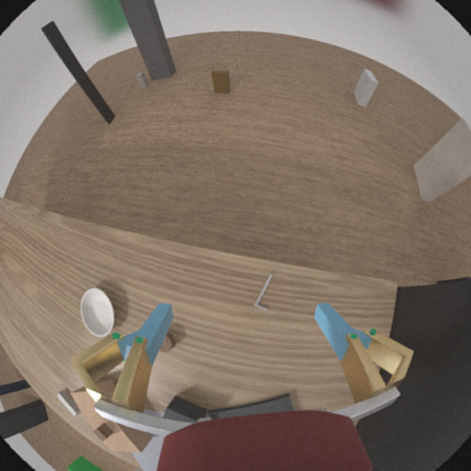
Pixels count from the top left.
the hex key at [261, 293] horizontal offset from tool tip: 37 millimetres to the right
the bowl at [97, 312] left-right relation to gripper: left
left/right shift for the box at [108, 391]: 259 millimetres to the left
